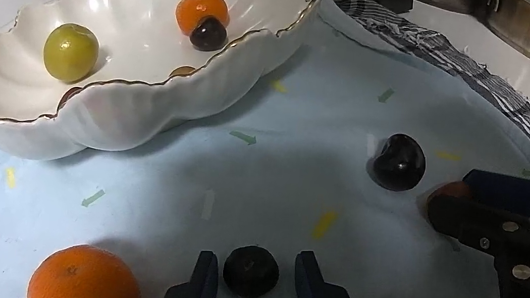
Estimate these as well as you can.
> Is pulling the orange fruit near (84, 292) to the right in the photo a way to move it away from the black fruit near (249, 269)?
no
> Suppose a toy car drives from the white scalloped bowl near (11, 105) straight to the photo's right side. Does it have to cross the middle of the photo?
yes
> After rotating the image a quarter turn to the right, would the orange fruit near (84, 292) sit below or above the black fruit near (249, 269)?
above
